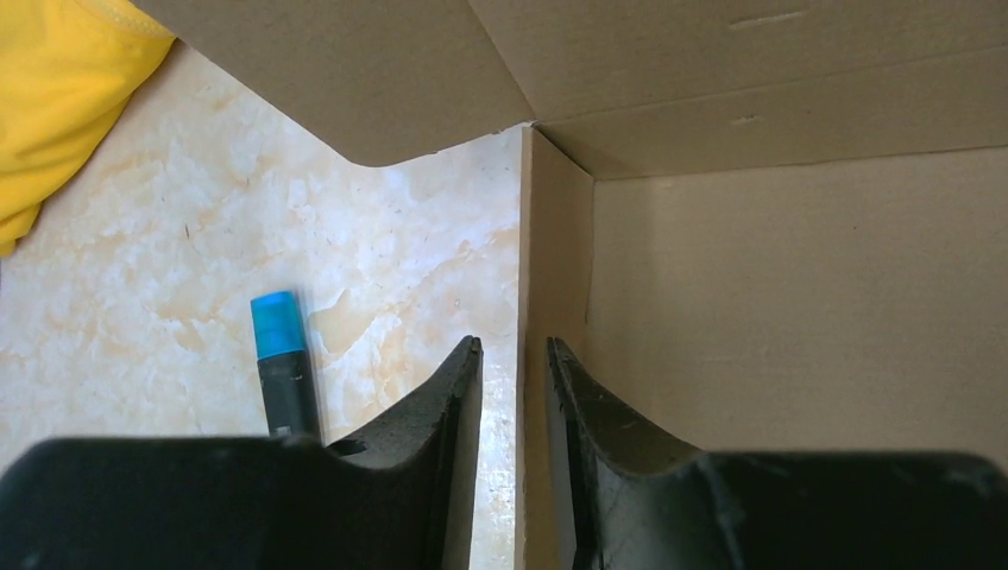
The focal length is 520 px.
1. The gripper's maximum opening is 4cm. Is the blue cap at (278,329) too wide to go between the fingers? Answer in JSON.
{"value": false}
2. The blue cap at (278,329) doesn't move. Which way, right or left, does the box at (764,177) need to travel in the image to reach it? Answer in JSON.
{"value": "left"}
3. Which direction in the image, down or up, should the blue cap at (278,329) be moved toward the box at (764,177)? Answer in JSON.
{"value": "up"}
